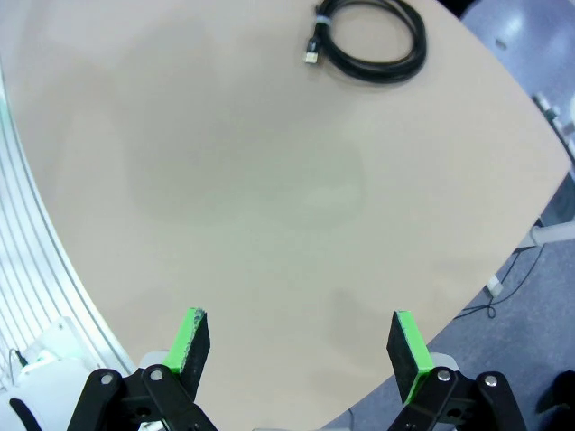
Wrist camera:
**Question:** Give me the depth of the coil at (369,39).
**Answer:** 35.6cm

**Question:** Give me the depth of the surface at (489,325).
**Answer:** 116.4cm

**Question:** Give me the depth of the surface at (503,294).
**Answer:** 118.3cm

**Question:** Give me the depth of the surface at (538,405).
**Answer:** 110.2cm

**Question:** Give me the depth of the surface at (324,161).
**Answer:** 33.0cm

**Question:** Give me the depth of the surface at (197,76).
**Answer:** 34.6cm

